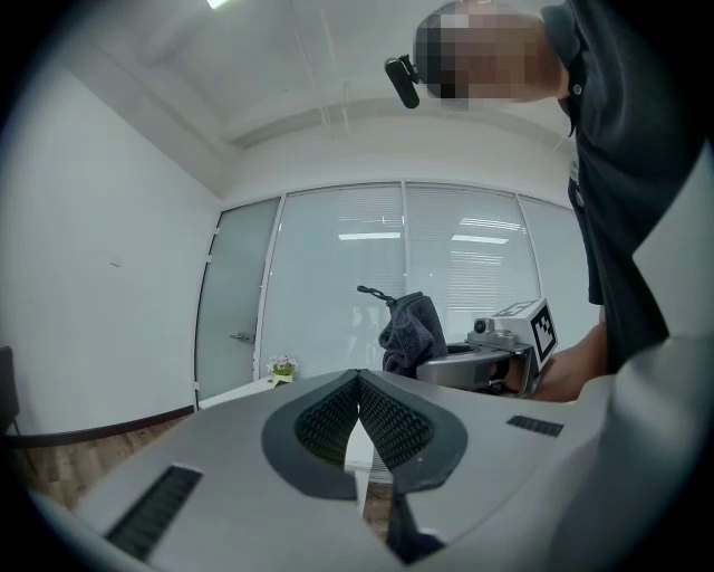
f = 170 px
For the surface at (437, 327) versus the surface at (354, 135), closer to the camera is the surface at (437, 327).
Measured point to point, the surface at (301, 348) and the surface at (482, 161) are 233.3 centimeters apart.
The straight-line distance between the surface at (306, 397) and the surface at (437, 327) is 14.3 centimeters.
When the surface at (301, 348) and the surface at (346, 132) are compared by distance to the camera, the closer is the surface at (301, 348).
